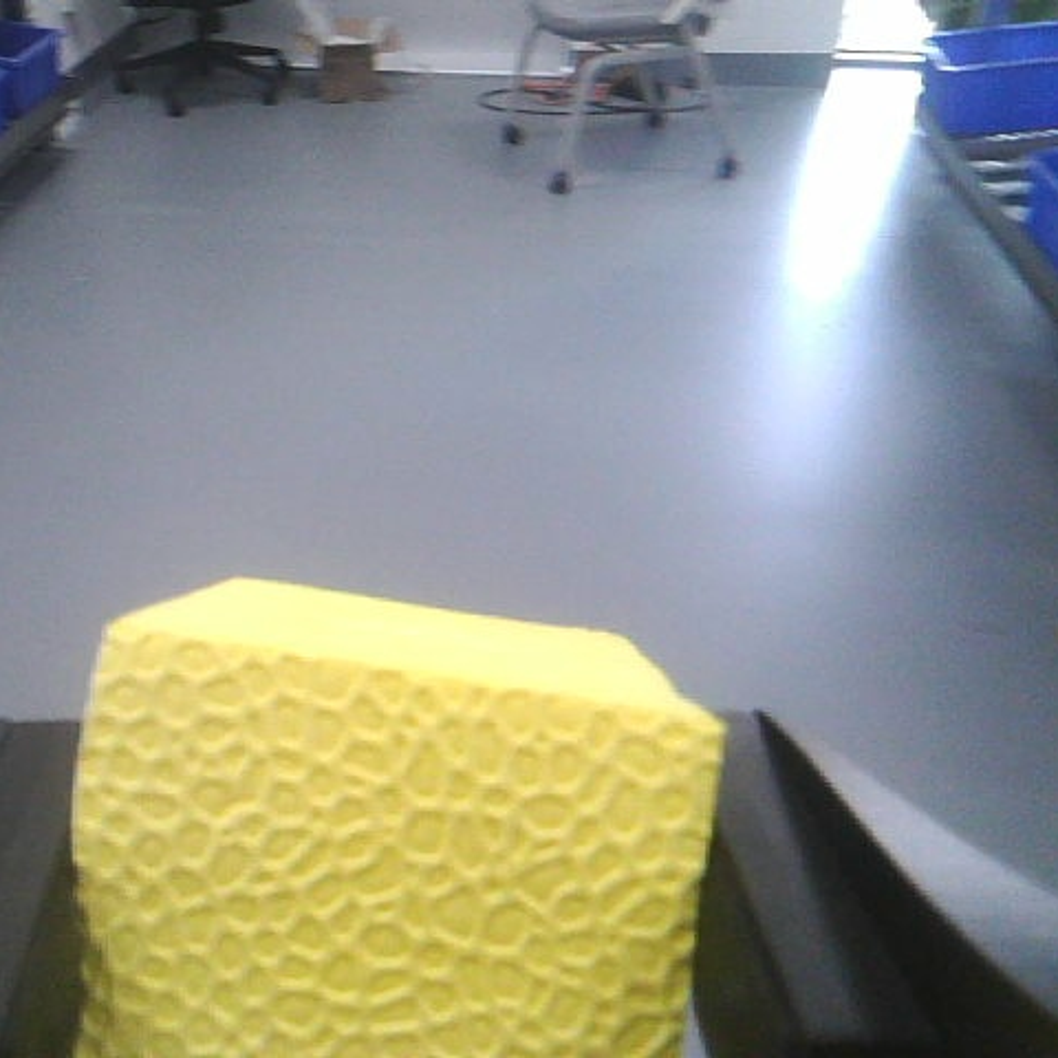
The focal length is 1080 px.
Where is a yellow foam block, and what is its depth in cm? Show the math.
Position in the image: (395, 818)
Edge pixels: (71, 818), (713, 818)
Size in the image = 713 - 71 = 642 px
Physical size ~ 5.6 cm
Distance from the camera = focal length * physical size / size in the image = 1080 * 5.6 / 642 = 9.4 cm
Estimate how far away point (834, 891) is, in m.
0.091
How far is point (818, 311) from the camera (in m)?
2.377
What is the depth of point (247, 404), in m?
2.161
